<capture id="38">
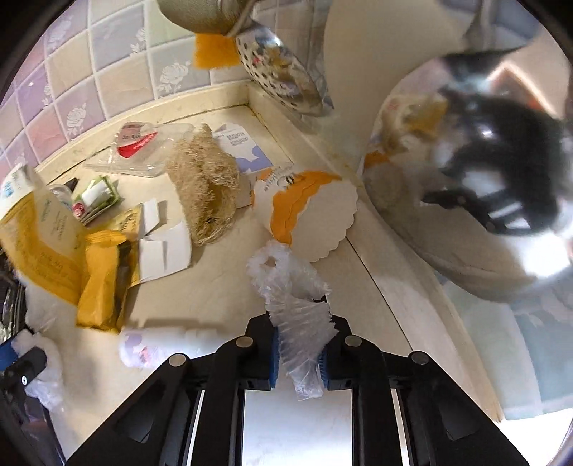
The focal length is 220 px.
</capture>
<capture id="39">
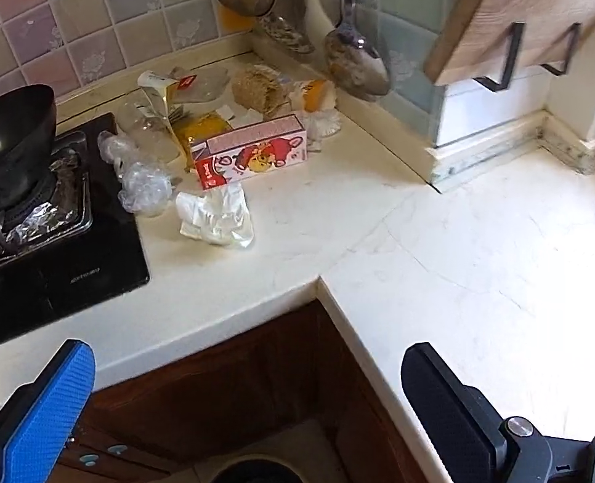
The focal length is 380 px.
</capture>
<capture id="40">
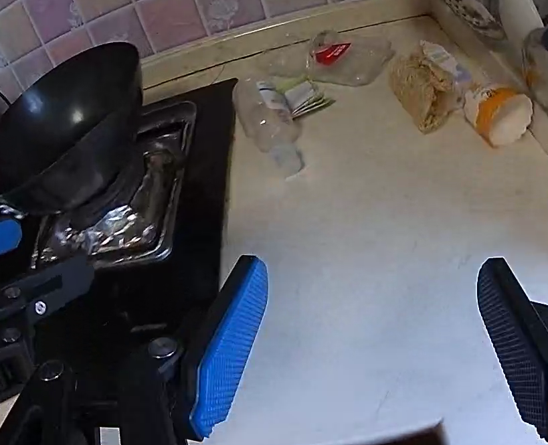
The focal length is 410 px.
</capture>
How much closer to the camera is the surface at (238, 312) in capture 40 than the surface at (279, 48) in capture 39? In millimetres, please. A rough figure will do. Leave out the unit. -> 527
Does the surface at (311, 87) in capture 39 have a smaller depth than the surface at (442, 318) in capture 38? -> no
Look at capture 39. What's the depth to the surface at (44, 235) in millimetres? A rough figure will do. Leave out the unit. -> 403
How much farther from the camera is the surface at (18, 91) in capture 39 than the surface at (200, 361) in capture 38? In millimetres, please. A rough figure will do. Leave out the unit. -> 357
